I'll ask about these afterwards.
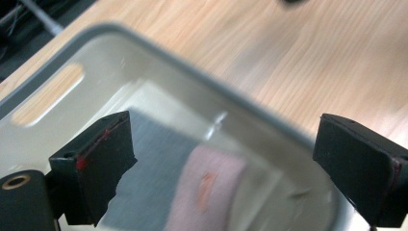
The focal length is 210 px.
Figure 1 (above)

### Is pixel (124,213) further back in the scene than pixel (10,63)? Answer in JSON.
{"result": false}

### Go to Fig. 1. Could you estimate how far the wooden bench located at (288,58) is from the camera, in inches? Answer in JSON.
{"result_in": 10.3}

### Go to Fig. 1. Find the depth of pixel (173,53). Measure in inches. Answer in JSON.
{"result_in": 11.7}

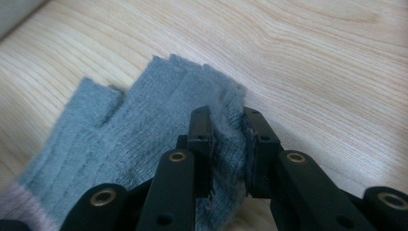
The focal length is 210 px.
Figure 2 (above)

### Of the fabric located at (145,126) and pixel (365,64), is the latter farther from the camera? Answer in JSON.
{"result": true}

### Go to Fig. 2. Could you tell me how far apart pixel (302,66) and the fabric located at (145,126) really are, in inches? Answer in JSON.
{"result_in": 3.9}

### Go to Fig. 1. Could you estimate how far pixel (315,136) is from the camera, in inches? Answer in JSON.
{"result_in": 8.5}

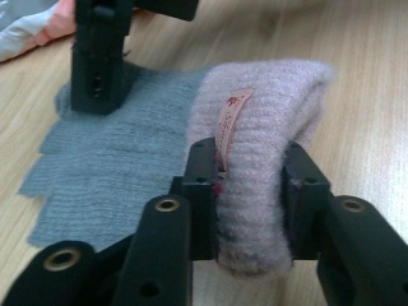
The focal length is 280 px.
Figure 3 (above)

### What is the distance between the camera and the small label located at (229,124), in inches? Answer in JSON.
{"result_in": 3.9}

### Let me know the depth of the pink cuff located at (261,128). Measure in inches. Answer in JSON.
{"result_in": 3.6}

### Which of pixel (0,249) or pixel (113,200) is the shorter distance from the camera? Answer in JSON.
{"result": "pixel (113,200)"}

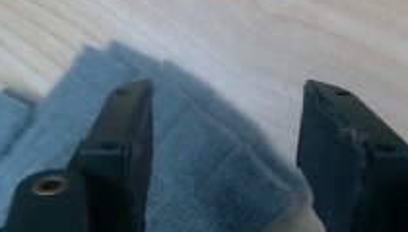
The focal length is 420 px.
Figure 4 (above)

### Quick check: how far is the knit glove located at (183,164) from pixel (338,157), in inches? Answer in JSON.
{"result_in": 2.2}

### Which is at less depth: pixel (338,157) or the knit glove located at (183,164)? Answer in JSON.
{"result": "pixel (338,157)"}

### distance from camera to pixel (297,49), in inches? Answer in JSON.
{"result_in": 6.6}

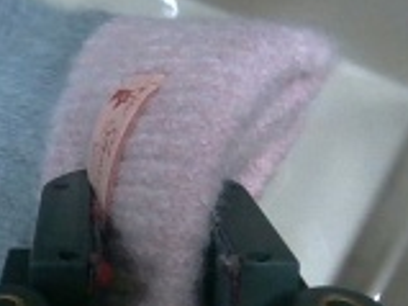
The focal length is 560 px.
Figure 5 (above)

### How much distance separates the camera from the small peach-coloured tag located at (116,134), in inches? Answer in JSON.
{"result_in": 4.1}

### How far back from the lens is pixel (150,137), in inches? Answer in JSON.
{"result_in": 3.9}

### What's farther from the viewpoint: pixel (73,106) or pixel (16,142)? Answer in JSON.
{"result": "pixel (16,142)"}

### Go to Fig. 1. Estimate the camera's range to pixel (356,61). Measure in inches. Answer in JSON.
{"result_in": 9.6}

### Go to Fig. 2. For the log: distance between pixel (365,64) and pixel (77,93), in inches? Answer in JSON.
{"result_in": 6.8}

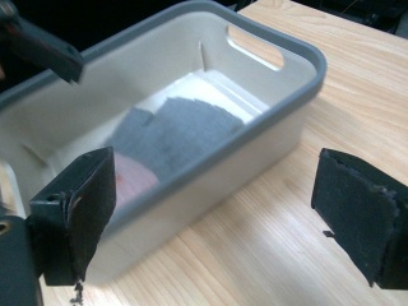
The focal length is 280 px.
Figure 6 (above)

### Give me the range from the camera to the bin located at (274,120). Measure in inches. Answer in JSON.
{"result_in": 7.7}

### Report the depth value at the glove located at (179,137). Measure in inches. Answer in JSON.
{"result_in": 11.1}

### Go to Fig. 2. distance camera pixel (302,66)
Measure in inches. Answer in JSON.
{"result_in": 5.1}

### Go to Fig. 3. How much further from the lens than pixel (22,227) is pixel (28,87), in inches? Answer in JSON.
{"result_in": 2.8}

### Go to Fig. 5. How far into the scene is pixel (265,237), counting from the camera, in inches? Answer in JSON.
{"result_in": 3.4}

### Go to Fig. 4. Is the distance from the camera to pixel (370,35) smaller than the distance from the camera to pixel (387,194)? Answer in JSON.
{"result": false}

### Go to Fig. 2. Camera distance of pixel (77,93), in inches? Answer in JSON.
{"result_in": 4.9}

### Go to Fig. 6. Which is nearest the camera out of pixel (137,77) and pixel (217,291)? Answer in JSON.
{"result": "pixel (217,291)"}

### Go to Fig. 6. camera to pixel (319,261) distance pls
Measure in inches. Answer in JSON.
{"result_in": 8.3}

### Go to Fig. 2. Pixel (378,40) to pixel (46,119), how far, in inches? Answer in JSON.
{"result_in": 8.7}

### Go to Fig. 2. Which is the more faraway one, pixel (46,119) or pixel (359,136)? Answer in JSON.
{"result": "pixel (46,119)"}

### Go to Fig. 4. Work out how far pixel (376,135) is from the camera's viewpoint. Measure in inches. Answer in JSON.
{"result_in": 3.0}

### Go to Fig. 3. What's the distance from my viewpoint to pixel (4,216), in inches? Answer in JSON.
{"result_in": 6.6}

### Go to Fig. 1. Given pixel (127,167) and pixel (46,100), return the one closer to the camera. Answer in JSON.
{"result": "pixel (127,167)"}

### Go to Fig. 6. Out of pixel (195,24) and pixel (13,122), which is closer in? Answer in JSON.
{"result": "pixel (13,122)"}

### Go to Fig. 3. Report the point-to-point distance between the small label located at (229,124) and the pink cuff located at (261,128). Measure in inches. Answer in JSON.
{"result_in": 0.5}

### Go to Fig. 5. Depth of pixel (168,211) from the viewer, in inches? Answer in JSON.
{"result_in": 3.7}

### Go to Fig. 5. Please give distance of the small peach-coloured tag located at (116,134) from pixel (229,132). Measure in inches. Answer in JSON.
{"result_in": 0.8}

